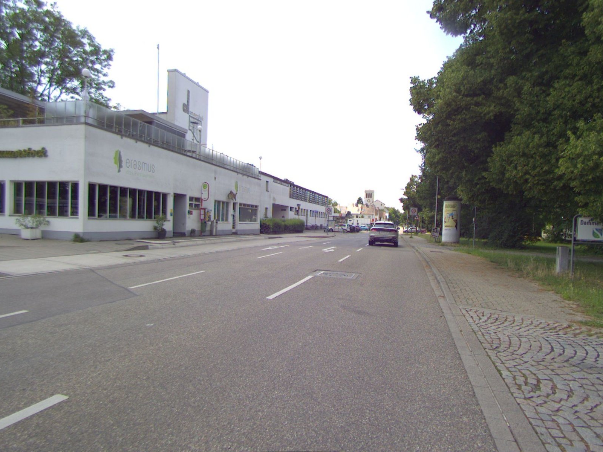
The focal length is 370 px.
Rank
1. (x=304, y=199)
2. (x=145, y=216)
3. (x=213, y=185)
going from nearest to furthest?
(x=145, y=216), (x=213, y=185), (x=304, y=199)

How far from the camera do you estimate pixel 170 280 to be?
799 cm

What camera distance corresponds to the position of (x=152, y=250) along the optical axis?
14.8 metres

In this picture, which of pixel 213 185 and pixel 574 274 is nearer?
pixel 574 274

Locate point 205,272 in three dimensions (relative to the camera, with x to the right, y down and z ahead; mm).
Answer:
(-2395, 1111, 9264)

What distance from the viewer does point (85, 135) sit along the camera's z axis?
1627 cm

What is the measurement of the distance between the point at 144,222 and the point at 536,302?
727 inches

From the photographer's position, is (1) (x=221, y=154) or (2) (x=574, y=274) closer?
(2) (x=574, y=274)

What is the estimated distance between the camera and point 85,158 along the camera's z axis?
16240 mm

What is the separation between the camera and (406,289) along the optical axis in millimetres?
7938

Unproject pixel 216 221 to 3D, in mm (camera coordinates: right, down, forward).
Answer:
(-6340, -332, 27778)

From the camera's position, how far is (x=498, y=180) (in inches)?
490

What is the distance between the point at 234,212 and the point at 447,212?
732 inches

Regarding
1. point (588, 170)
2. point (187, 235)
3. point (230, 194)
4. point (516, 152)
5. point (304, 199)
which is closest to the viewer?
point (588, 170)

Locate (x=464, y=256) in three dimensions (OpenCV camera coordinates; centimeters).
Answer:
(645, 116, 1469)

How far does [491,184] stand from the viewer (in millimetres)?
14522

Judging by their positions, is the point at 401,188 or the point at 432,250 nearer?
the point at 432,250

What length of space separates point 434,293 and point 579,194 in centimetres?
534

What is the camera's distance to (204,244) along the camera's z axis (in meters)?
18.6

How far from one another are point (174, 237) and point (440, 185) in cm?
2612

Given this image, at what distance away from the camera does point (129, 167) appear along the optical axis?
18815 mm

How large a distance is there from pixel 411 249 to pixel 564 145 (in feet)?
32.5

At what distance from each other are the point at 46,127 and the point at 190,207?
9298 millimetres
